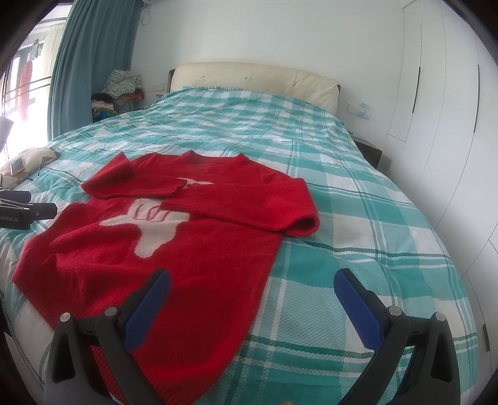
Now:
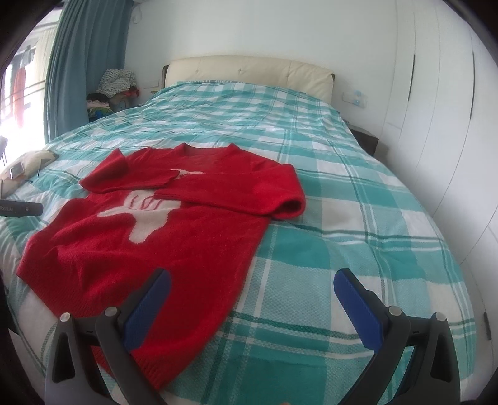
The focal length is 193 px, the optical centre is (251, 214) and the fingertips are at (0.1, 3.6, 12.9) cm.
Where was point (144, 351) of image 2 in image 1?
[159, 374]
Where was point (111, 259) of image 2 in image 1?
[116, 274]
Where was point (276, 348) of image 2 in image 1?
[293, 371]
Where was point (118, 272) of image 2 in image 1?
[123, 288]
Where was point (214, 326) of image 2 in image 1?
[232, 351]
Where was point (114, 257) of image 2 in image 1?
[119, 272]
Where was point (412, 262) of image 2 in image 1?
[420, 280]
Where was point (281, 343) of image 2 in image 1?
[298, 366]
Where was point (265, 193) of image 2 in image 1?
[278, 208]
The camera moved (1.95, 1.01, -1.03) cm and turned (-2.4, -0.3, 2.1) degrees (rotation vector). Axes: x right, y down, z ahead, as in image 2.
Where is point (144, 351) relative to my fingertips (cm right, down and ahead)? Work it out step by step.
In image 1: (159, 374)
Lens distortion: too large to triangulate
Depth ≈ 10.8 cm
Right of the camera ≈ -8.7 cm
Down from the camera ≈ 11.1 cm
Offset = (right, down, depth) − fingertips = (-8.7, 11.1, 10.8) − (0.1, 3.6, 12.9) = (-8.8, 7.5, -2.1) cm
Between the fingers? no
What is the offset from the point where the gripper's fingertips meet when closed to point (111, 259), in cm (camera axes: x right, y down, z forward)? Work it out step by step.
In image 1: (116, 274)
Lens distortion: too large to triangulate
Depth ≈ 16.5 cm
Right of the camera ≈ -15.3 cm
Down from the camera ≈ 5.0 cm
Offset = (right, down, depth) − fingertips = (-15.3, 5.0, 16.5) − (0.1, 3.6, 12.9) = (-15.4, 1.4, 3.6) cm
Between the fingers? no
